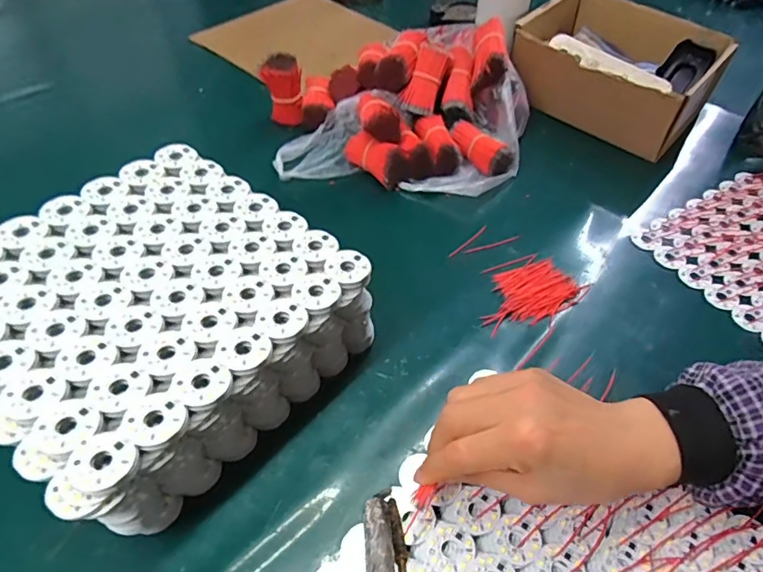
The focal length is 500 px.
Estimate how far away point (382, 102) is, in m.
0.52
